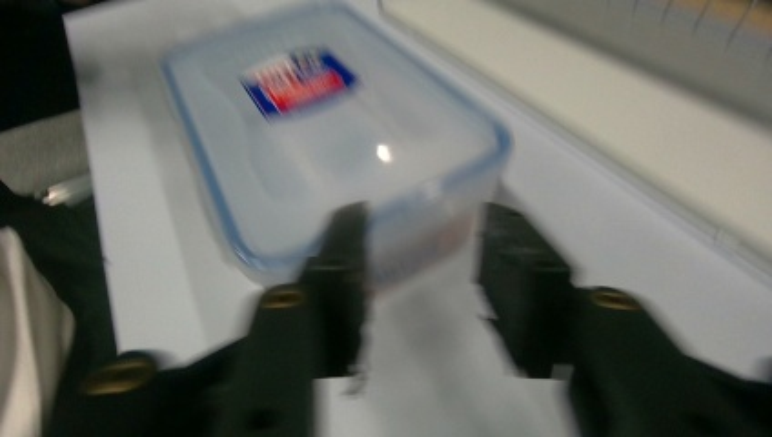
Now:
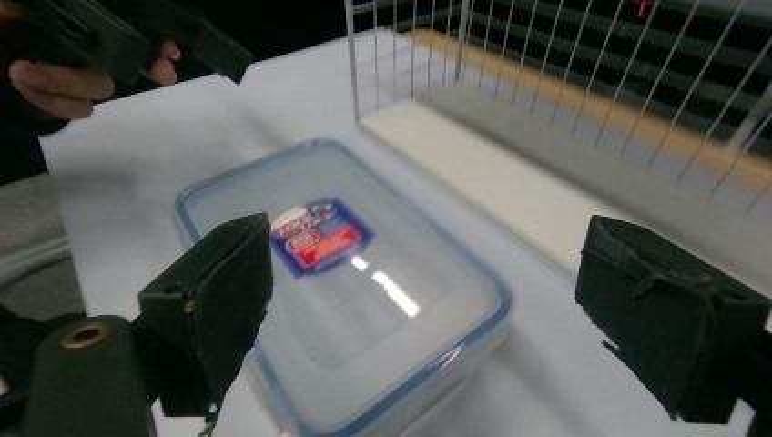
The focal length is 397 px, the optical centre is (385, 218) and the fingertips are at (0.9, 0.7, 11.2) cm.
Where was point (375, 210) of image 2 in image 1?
[368, 62]
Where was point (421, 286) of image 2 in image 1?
[406, 132]
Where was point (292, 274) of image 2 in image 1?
[264, 118]
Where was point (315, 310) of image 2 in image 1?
[284, 150]
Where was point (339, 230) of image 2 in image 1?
[321, 75]
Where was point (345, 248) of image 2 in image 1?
[325, 94]
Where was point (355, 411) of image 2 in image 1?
[306, 240]
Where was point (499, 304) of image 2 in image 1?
[493, 148]
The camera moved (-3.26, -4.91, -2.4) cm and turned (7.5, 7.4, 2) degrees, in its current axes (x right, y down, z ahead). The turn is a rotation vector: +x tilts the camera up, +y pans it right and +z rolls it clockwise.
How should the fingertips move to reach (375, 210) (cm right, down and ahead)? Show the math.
Same point in image 1: (368, 62)
Lens distortion: small
With the camera's turn undone = (368, 62) rotated by (-7.5, -7.4, -2) degrees = (313, 119)
Parallax in y = 119 - 210 = -91 px
Pixels from centre = 119 - 218 = -99 px
Depth = (focal length * move down - pixels from centre * move ahead) / parallax = (397 * (-4.91) - (-99) * (-2.4)) / (-91) = (-1949.27 - 237.6) / (-91) = -2186.87 / (-91) = 24.0 cm
Right of the camera = (x - centre x) * depth / focal length = (375 - 385) * 24.0 / 397 = -0.6 cm
Down from the camera = (y - centre y) * depth / focal length = (210 - 218) * 24.0 / 397 = -0.5 cm
From the fingertips = (right, down, depth) - fingertips = (-0.6, -0.5, 24.0) - (0.9, 0.7, 11.2) = (-1.5, -1.2, 12.8) cm
Between the fingers? no
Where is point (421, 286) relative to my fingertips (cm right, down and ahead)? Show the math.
Same point in image 1: (406, 132)
Lens distortion: small
With the camera's turn undone = (406, 132) rotated by (-7.5, -7.4, -2) degrees = (353, 185)
Parallax in y = 185 - 286 = -101 px
Pixels from centre = 185 - 218 = -33 px
Depth = (focal length * move down - pixels from centre * move ahead) / parallax = (397 * (-4.91) - (-33) * (-2.4)) / (-101) = (-1949.27 - 79.2) / (-101) = -2028.47 / (-101) = 20.1 cm
Right of the camera = (x - centre x) * depth / focal length = (421 - 385) * 20.1 / 397 = 1.8 cm
Down from the camera = (y - centre y) * depth / focal length = (286 - 218) * 20.1 / 397 = 3.4 cm
From the fingertips = (right, down, depth) - fingertips = (1.8, 3.4, 20.1) - (0.9, 0.7, 11.2) = (0.9, 2.7, 8.9) cm
Between the fingers? no
